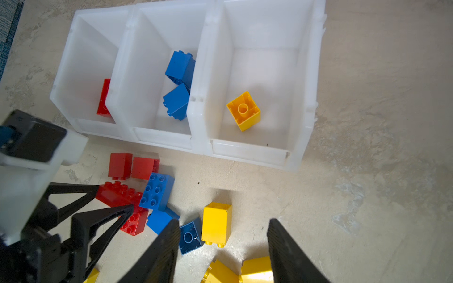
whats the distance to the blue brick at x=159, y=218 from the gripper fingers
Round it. Estimated at 18 cm.
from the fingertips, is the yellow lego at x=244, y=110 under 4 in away No.
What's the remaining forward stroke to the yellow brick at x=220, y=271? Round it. 5 cm more.
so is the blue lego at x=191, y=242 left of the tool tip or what Yes.
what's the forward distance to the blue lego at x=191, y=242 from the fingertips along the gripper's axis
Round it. Around 7 cm forward.
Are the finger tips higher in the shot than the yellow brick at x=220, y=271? Yes.
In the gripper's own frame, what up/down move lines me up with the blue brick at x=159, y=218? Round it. Move 12 cm down.
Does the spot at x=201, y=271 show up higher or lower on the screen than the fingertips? In the photo, the spot at x=201, y=271 appears lower than the fingertips.
